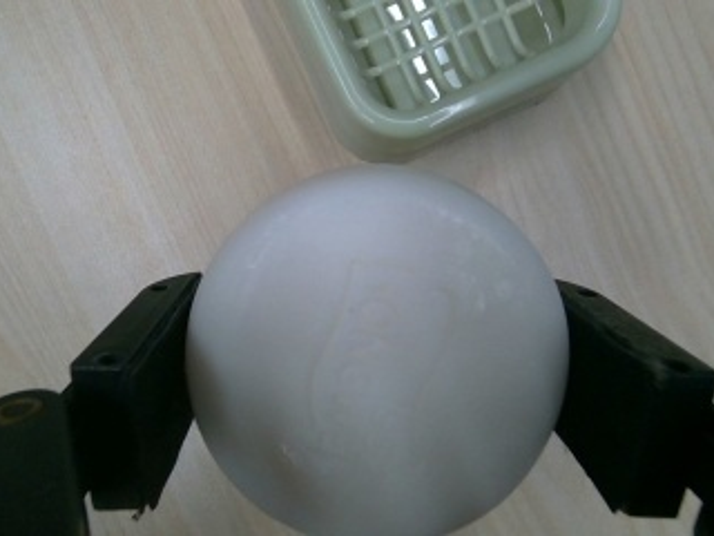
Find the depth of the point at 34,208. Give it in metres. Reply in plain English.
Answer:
Around 0.159 m.
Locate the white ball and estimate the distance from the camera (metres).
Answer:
375,353, 0.071 m
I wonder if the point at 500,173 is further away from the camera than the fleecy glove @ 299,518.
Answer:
I can't tell, because I don't see any fleecy glove.
